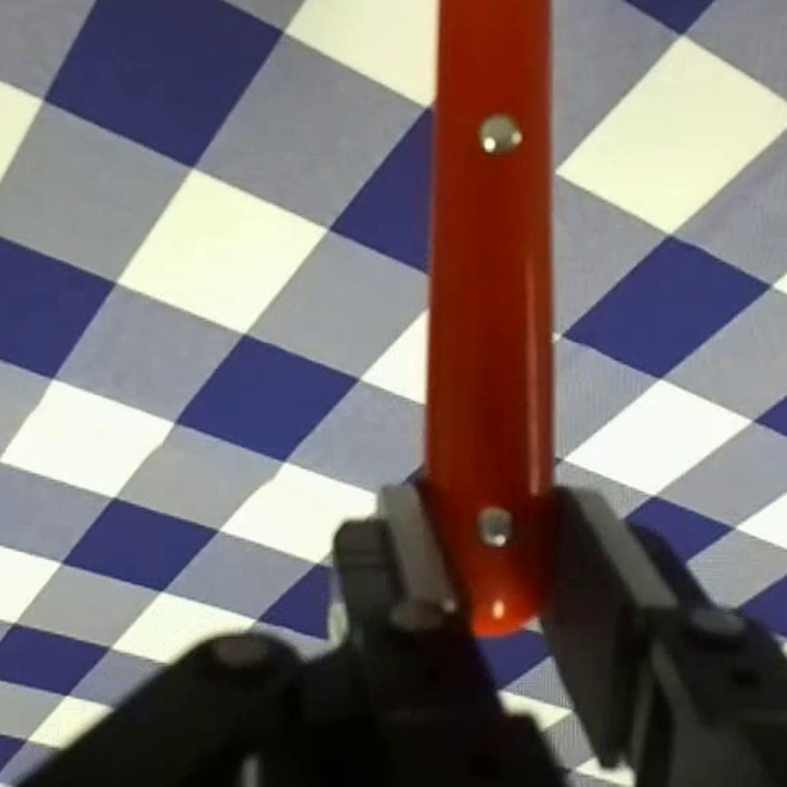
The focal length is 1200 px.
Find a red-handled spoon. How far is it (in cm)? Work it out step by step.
Location: (493, 247)
Endpoints: (430, 242), (552, 242)
Span in the image = 552 - 430 = 122 px
Physical span ≈ 1.6 cm
Depth = focal length · physical span / span in the image = 1200 · 1.6 / 122 = 15.7 cm
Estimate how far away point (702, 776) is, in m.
0.11
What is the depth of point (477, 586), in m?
0.16
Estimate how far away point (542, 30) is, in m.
0.16
